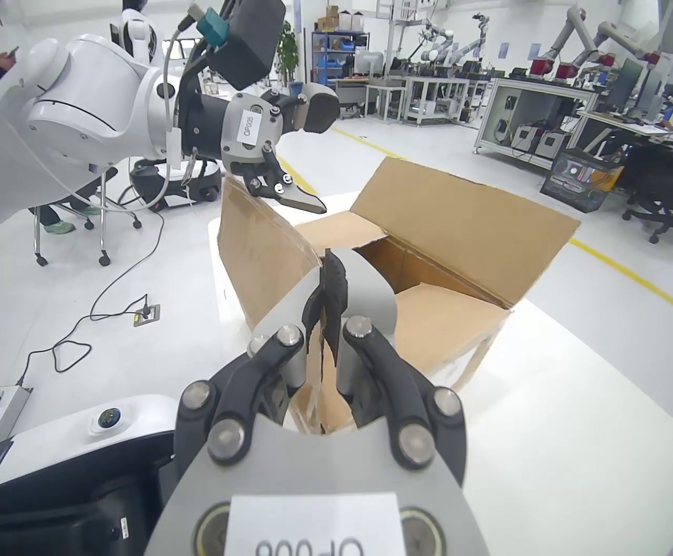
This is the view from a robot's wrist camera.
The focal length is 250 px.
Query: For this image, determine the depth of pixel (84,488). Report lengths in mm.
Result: Approximately 520 mm.
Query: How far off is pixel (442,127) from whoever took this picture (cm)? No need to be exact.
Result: Approximately 435 cm.
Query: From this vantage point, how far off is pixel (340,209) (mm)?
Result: Approximately 811 mm.
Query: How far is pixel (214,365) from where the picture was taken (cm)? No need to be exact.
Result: Approximately 105 cm.
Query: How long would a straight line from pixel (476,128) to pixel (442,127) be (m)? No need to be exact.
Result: Approximately 0.59 m.
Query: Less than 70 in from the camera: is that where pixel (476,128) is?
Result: No.
